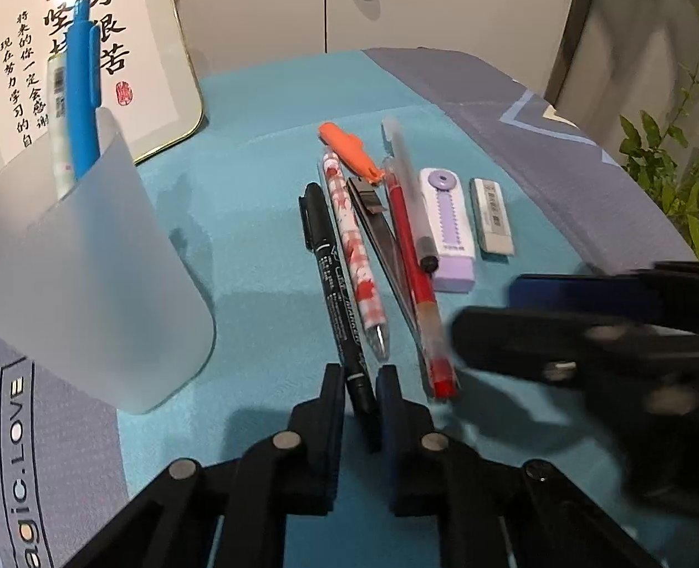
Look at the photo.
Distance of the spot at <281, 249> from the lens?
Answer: About 16.4 centimeters
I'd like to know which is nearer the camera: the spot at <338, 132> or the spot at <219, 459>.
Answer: The spot at <219, 459>
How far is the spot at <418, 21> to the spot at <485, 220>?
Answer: About 53.3 centimeters
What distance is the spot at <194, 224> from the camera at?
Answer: About 17.5 centimeters
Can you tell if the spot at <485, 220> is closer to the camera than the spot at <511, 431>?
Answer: No
